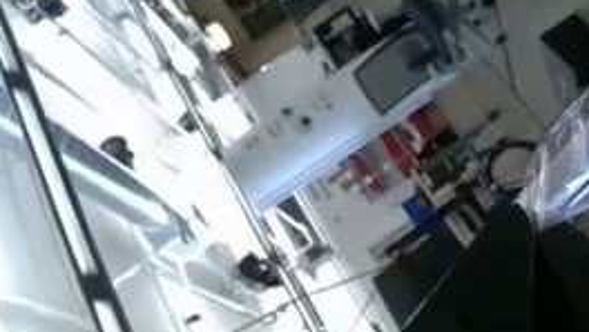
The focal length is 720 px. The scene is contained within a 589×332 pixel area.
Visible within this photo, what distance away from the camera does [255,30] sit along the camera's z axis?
4998 mm

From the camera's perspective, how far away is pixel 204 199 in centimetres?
495.0

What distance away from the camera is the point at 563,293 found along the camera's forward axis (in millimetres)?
76

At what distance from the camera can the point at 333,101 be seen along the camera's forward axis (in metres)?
4.832

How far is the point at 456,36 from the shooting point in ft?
15.774

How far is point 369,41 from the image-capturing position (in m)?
4.880

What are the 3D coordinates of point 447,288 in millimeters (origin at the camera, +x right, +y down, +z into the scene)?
(17, 13, 78)

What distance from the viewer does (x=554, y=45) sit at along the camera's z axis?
323.7 cm

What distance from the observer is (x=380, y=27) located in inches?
191.56

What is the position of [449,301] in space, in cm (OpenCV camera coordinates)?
(1.6, 1.4, 7.5)

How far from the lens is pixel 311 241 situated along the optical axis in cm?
488.4
